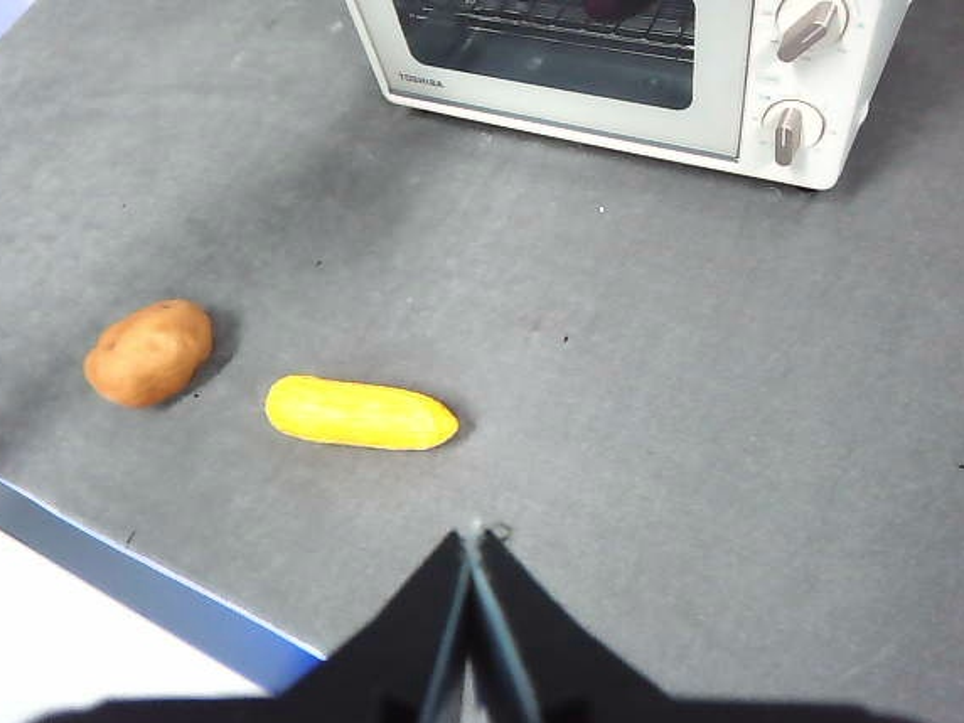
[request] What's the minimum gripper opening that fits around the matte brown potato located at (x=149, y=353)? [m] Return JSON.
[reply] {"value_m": 0.065}
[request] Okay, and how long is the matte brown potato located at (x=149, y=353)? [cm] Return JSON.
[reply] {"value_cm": 9.5}
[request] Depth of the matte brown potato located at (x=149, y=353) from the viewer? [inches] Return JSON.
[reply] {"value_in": 21.0}
